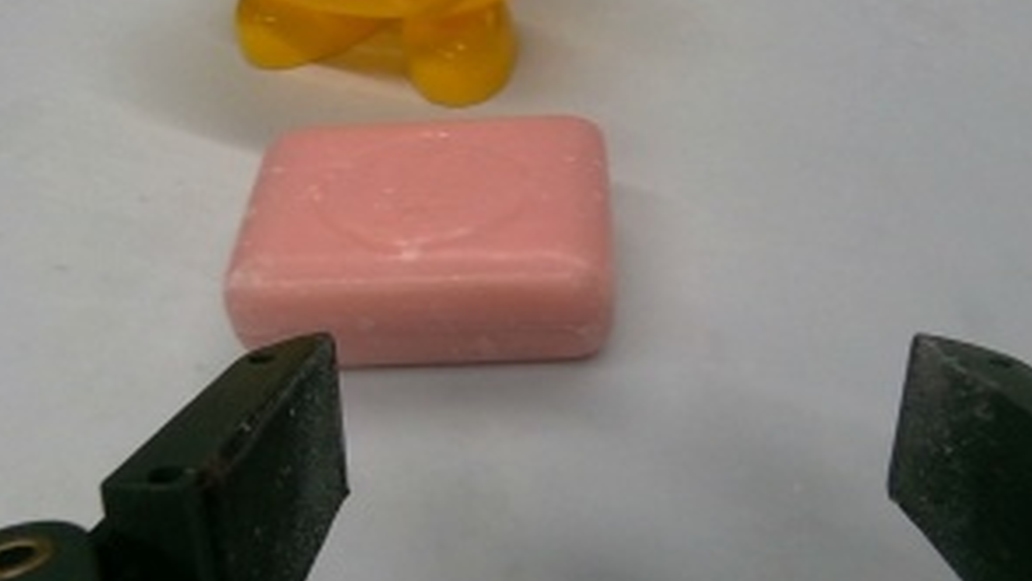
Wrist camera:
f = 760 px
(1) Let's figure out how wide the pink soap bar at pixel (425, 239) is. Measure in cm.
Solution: Around 5 centimetres
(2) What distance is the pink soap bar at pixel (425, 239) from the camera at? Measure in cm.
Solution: Around 15 centimetres
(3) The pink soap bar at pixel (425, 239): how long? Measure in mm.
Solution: Around 75 millimetres
